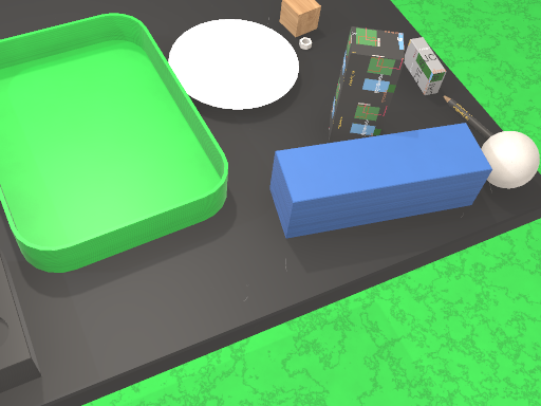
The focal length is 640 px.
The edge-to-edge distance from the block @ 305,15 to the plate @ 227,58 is 24 millimetres.
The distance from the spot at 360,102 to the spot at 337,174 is 90 millimetres.
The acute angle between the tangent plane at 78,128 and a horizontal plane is 0°.
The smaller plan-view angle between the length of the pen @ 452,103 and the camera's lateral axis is 54°.
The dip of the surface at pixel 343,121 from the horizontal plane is 90°.
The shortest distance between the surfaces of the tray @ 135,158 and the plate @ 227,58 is 5 millimetres.
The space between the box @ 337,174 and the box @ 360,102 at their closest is 29 millimetres.
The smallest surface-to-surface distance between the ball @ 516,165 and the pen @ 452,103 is 12 millimetres.
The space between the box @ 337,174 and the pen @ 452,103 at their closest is 57 millimetres.
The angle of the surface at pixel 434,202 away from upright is 0°.
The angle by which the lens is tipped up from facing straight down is 36°.
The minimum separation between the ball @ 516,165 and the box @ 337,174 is 15 millimetres.
